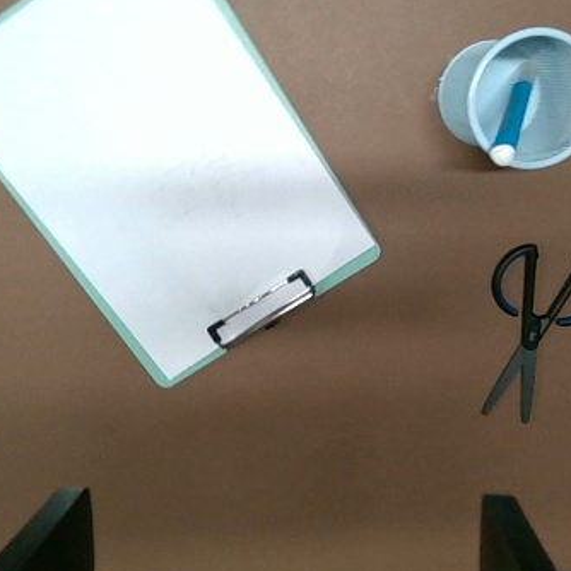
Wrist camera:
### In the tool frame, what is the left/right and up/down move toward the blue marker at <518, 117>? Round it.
Right by 14 centimeters / up by 13 centimeters.

